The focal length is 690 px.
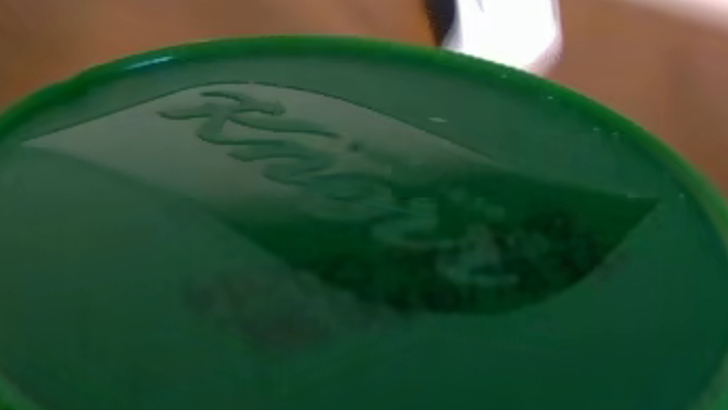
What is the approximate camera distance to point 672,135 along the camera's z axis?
0.655 m

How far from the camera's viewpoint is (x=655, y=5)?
0.696m

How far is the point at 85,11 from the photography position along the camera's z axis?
1.612 feet

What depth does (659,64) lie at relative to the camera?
0.676 m

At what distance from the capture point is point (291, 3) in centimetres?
55.4

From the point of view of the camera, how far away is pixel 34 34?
47.4cm
